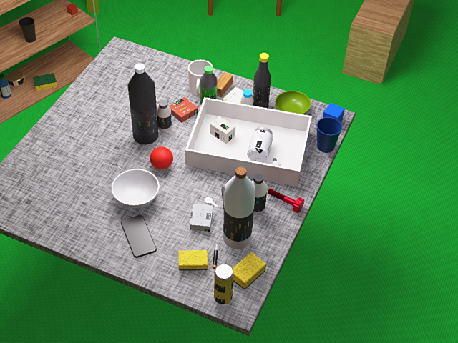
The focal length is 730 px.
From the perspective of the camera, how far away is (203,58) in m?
3.823

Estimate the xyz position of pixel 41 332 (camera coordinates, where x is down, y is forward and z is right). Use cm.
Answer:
(60.9, 274.1, -70.8)

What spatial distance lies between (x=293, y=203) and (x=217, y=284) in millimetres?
427

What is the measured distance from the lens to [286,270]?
116.30 inches

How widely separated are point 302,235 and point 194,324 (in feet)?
2.021

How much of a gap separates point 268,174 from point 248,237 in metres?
0.272

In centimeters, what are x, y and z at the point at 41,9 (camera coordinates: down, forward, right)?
(-80.1, 359.4, -92.5)

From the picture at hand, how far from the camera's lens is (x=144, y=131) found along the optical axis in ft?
8.022

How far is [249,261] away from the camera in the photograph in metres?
2.137

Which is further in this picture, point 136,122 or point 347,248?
point 347,248

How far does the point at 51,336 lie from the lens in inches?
107.50

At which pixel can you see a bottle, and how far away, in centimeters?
(260, 194), 222.6 centimeters

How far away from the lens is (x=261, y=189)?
87.44 inches

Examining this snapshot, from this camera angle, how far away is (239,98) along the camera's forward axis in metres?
2.615

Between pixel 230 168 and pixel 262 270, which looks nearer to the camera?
pixel 262 270

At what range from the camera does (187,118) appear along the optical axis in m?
2.572

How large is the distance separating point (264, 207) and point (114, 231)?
1.556 feet

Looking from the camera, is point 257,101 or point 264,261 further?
point 257,101
